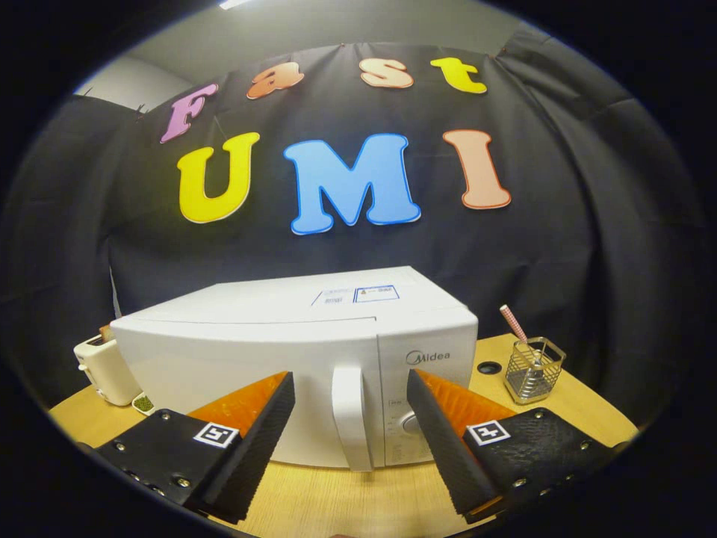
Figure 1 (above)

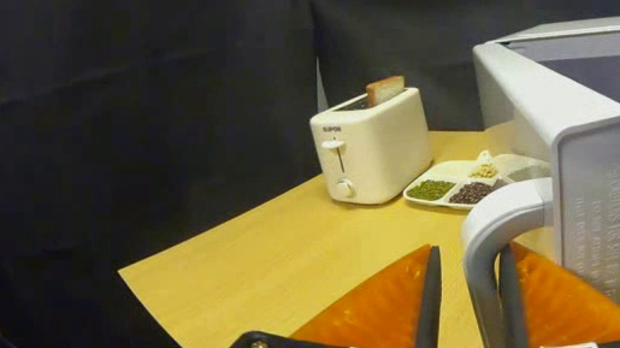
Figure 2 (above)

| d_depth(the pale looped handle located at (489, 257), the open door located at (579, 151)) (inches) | 1.4 |
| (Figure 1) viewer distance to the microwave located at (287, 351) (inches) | 5.9 |
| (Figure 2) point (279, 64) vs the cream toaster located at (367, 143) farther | point (279, 64) |
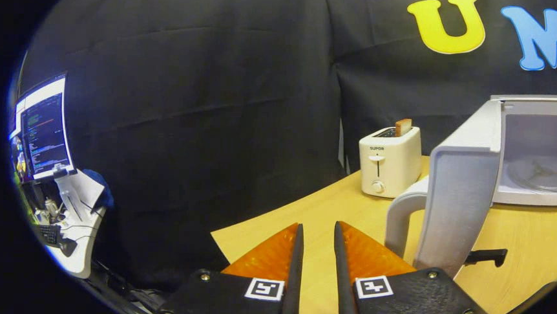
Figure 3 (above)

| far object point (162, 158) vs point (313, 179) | point (313, 179) |
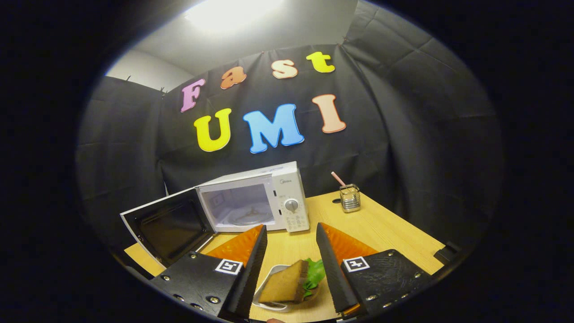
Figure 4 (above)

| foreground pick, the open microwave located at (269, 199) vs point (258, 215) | open microwave located at (269, 199) |
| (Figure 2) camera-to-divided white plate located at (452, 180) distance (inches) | 22.5 |
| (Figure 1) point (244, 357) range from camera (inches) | 6.0 |
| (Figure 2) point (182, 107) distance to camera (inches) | 36.2 |
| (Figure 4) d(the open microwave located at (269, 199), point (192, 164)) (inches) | 30.9 |
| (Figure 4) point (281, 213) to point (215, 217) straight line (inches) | 12.3 |
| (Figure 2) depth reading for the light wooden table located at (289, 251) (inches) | 21.1 |
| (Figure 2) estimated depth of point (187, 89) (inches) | 36.2 |
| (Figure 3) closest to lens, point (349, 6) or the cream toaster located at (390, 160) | cream toaster located at (390, 160) |
